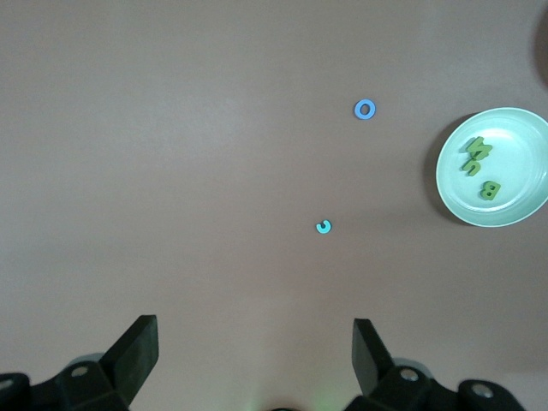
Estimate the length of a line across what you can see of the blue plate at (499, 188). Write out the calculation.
Physical span ≈ 19.5 cm
Opposite edges: (491, 110), (491, 226)
Span in the image = 226 - 110 = 116 px
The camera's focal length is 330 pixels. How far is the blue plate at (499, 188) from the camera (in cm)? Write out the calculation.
Distance = focal length × physical span / span in the image = 330 × 19.5 / 116 = 55.5 cm
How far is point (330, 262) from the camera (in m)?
0.63
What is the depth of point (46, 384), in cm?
10.9
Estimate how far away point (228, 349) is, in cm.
69.1
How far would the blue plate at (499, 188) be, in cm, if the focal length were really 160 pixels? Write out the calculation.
Distance = focal length × physical span / span in the image = 160 × 19.5 / 116 = 26.9 cm
